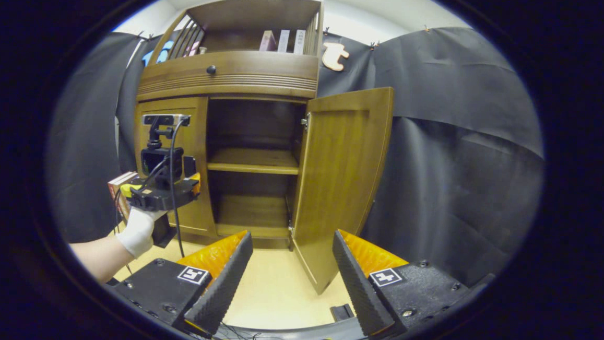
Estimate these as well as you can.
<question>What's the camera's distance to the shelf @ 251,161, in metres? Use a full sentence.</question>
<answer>Relative to the camera, the shelf @ 251,161 sits at a depth of 0.501 metres.</answer>
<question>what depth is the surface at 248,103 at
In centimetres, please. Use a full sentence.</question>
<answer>From the lens, the surface at 248,103 is about 65.2 centimetres away.</answer>
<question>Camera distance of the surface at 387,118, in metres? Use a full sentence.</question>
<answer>The camera sees the surface at 387,118 at a depth of 0.179 metres.</answer>
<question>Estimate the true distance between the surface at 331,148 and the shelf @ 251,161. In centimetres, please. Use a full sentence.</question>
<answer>The straight-line distance between the surface at 331,148 and the shelf @ 251,161 is 28.2 centimetres.</answer>
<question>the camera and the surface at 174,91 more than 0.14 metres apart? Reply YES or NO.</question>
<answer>YES</answer>
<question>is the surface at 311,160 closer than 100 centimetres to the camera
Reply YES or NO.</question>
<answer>YES</answer>
